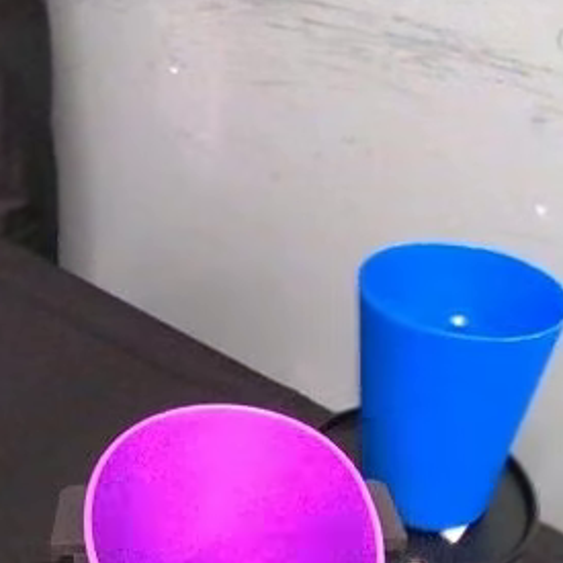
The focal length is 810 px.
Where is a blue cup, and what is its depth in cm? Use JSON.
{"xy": [455, 375], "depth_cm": 22.8}
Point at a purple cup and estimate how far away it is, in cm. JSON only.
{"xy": [228, 555], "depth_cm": 17.1}
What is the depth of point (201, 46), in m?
0.810
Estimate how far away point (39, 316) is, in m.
0.561
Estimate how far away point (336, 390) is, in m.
0.833
